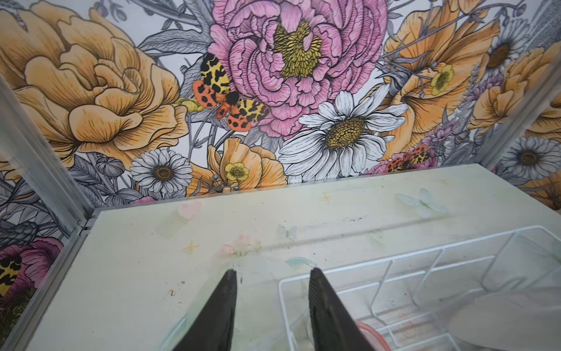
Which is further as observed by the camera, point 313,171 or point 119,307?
point 313,171

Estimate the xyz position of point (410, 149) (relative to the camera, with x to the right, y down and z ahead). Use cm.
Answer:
(41.0, -5.6, 58.9)

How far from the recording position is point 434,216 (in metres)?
0.477

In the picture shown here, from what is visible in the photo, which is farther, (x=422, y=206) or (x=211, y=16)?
(x=422, y=206)

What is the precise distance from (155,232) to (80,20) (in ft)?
1.136

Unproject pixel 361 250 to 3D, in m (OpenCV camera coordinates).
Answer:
(0.178, 0.154, 0.398)

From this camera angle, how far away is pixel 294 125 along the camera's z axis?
17.96 inches

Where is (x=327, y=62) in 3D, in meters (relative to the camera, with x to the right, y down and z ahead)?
(0.109, -0.199, 0.393)

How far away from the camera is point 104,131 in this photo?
0.376m

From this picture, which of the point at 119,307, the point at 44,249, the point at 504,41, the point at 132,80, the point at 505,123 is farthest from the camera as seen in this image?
the point at 505,123

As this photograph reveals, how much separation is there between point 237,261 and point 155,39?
0.378 m

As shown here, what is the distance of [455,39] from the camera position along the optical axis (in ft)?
1.396

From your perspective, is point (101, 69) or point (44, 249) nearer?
point (101, 69)

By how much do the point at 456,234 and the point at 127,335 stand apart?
2.106 ft

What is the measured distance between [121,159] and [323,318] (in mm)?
485

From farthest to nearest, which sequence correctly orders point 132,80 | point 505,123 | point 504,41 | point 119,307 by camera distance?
point 505,123 → point 504,41 → point 132,80 → point 119,307

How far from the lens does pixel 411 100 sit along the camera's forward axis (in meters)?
0.490

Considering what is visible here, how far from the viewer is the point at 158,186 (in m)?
0.472

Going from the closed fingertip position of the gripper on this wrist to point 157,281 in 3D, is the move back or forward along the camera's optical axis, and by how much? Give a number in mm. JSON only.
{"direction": "forward", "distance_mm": 241}

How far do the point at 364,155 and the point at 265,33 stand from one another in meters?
0.395

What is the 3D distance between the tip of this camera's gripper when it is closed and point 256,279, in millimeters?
284

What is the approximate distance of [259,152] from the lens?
18.81 inches

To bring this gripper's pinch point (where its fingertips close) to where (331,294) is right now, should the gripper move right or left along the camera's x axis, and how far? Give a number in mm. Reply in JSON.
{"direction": "right", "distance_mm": 23}

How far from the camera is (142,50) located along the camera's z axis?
0.319m

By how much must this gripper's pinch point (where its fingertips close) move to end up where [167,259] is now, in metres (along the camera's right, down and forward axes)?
(-0.194, 0.105, 0.270)

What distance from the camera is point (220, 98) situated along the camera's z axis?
1.272ft

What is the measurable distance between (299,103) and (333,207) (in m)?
0.244
